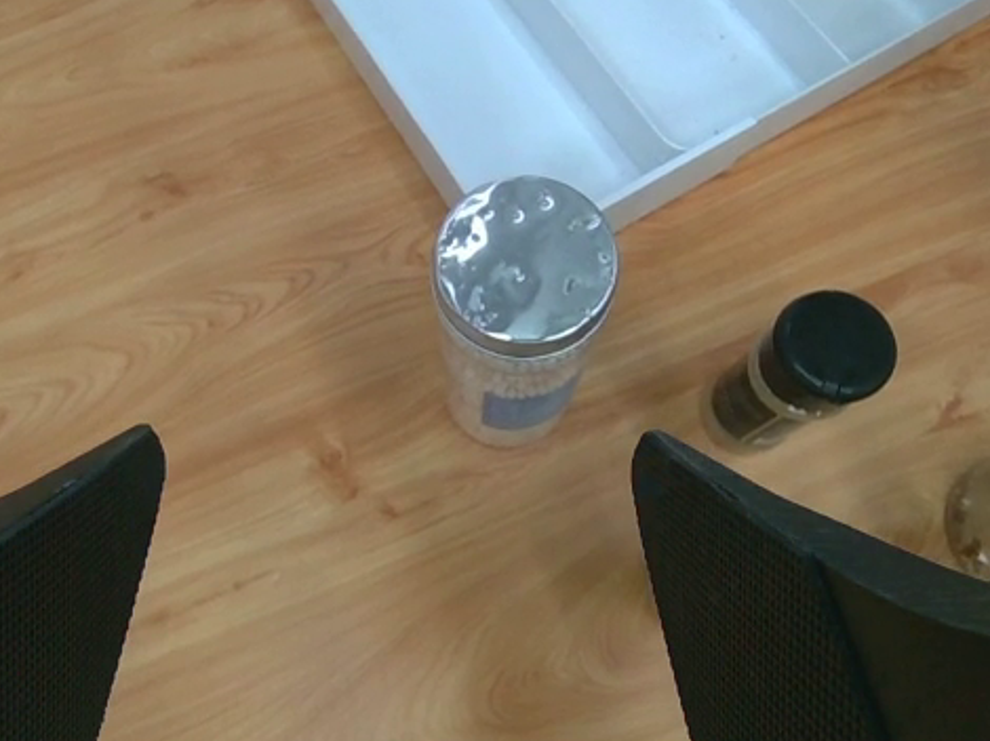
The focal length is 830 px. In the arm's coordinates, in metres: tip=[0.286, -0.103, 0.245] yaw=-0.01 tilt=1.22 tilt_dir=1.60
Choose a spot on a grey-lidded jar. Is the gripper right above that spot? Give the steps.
Grey-lidded jar: pixel (525, 251)
Going straight down, the gripper lands at: (450, 569)
Offset right in the image ≈ 0.031 m
Offset up in the image ≈ 0.081 m
Image right, in the arm's axes = (cos(yaw), sin(yaw)) = (cos(-0.01), sin(-0.01)) = (1.000, -0.010)
Image up, in the arm's axes = (-sin(yaw), cos(yaw)) = (0.010, 1.000)
Move = offset right × image right + offset up × image up = 0.031 × (1.000, -0.010) + 0.081 × (0.010, 1.000) = (0.032, 0.081) m
New position = tip + move = (0.286, -0.103) + (0.032, 0.081) = (0.318, -0.022) m
Length of the move = √(0.032² + 0.081²) = 0.087 m
Lined up (within 0.02 m)? 0.087 ≥ 0.02, so no
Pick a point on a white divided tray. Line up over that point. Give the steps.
White divided tray: pixel (601, 9)
Going straight down, the gripper lands at: (450, 569)
Offset right in the image ≈ 0.088 m
Offset up in the image ≈ 0.297 m
Image right, in the arm's axes = (cos(yaw), sin(yaw)) = (cos(-0.01), sin(-0.01)) = (1.000, -0.010)
Image up, in the arm's axes = (-sin(yaw), cos(yaw)) = (0.010, 1.000)
Move = offset right × image right + offset up × image up = 0.088 × (1.000, -0.010) + 0.297 × (0.010, 1.000) = (0.091, 0.296) m
New position = tip + move = (0.286, -0.103) + (0.091, 0.296) = (0.377, 0.193) m
Length of the move = √(0.091² + 0.296²) = 0.310 m
Lined up to begin with (within 0.02 m)? 0.310 ≥ 0.02, so no
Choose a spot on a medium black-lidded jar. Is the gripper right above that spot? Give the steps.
Medium black-lidded jar: pixel (824, 356)
Going straight down, the gripper lands at: (450, 569)
Offset right in the image ≈ 0.133 m
Offset up in the image ≈ 0.060 m
Image right, in the arm's axes = (cos(yaw), sin(yaw)) = (cos(-0.01), sin(-0.01)) = (1.000, -0.010)
Image up, in the arm's axes = (-sin(yaw), cos(yaw)) = (0.010, 1.000)
Move = offset right × image right + offset up × image up = 0.133 × (1.000, -0.010) + 0.060 × (0.010, 1.000) = (0.134, 0.059) m
New position = tip + move = (0.286, -0.103) + (0.134, 0.059) = (0.420, -0.044) m
Length of the move = √(0.134² + 0.059²) = 0.146 m
Lined up (within 0.02 m)? 0.146 ≥ 0.02, so no
